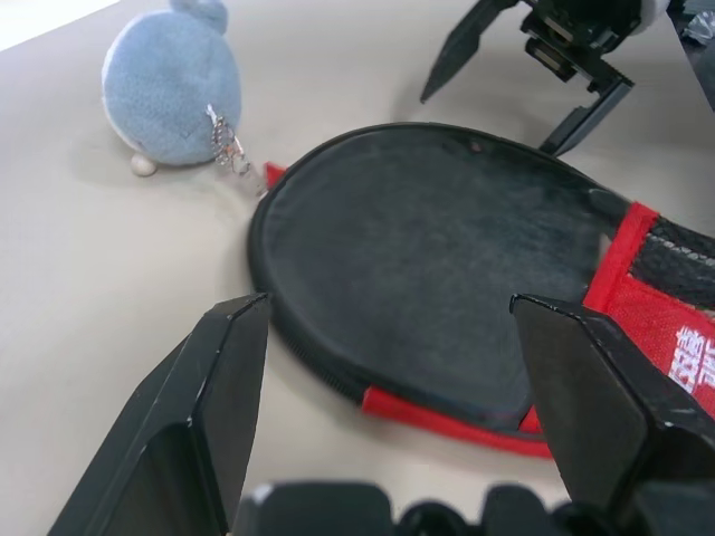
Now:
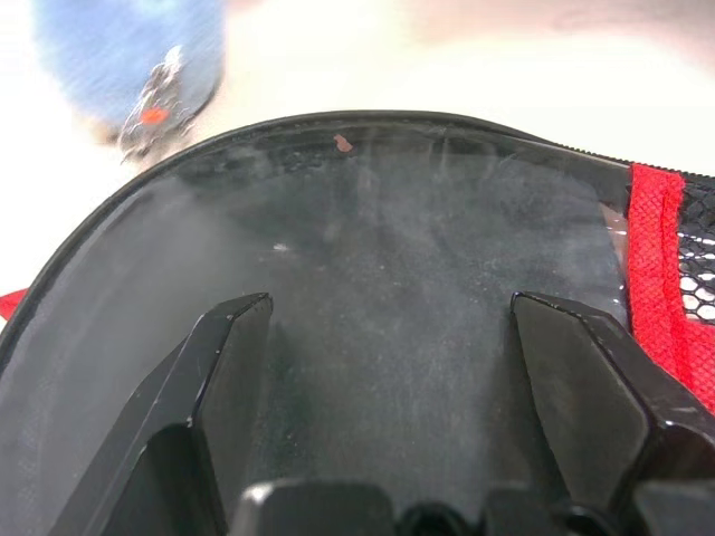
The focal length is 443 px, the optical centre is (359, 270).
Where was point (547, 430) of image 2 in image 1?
on the gripper
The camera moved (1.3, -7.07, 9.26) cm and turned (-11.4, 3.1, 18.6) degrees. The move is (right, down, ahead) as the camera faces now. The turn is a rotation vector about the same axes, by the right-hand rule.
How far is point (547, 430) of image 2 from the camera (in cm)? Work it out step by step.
Match in image 1: it moves with the camera, so can't triangulate
Estimated depth ≈ 8.5 cm
